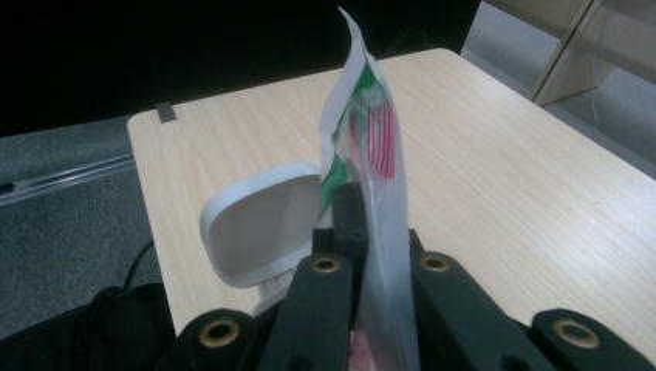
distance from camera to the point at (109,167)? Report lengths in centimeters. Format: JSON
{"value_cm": 112.2}
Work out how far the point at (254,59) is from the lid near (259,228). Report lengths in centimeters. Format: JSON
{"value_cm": 102.9}
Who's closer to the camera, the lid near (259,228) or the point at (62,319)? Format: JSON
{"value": "lid near (259,228)"}
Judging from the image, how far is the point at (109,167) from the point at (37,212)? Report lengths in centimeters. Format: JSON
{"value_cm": 23.0}
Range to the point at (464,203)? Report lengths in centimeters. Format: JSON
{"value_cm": 39.5}
